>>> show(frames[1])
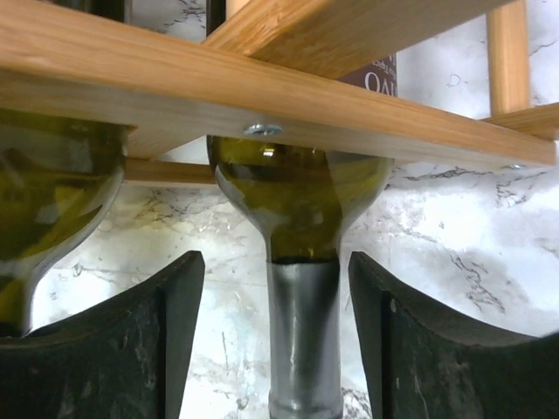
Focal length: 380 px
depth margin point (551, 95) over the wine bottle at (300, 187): 9 cm
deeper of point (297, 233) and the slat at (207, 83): point (297, 233)
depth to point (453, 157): 11 cm
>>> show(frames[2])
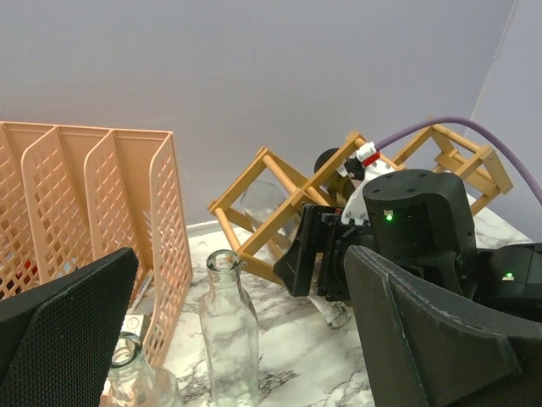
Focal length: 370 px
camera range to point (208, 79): 59 cm
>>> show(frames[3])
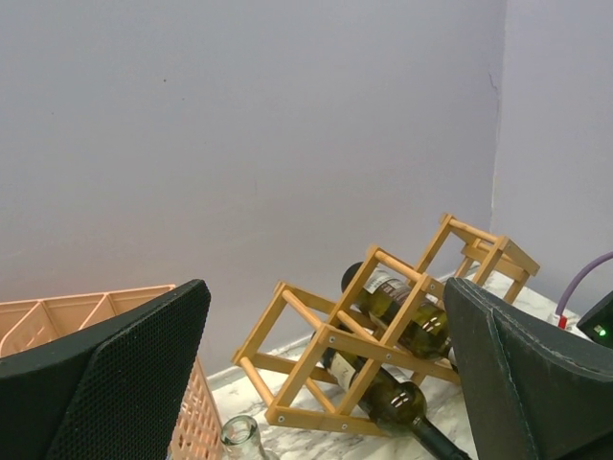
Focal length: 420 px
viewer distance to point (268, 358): 58 cm
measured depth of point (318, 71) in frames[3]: 64 cm
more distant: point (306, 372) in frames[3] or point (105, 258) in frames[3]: point (105, 258) in frames[3]
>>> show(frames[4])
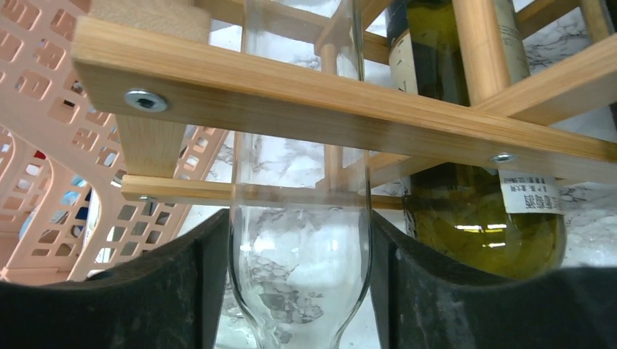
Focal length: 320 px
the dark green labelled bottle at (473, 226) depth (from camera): 15 cm
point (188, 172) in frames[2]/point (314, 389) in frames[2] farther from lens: point (188, 172) in frames[2]
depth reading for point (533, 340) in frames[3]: 8 cm
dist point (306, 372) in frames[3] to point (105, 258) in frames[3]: 33 cm
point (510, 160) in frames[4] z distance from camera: 10 cm
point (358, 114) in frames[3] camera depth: 69 cm
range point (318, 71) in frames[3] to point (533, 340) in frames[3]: 62 cm
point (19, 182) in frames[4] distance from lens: 34 cm
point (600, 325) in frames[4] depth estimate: 3 cm
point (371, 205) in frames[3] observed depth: 77 cm
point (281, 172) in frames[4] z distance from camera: 11 cm
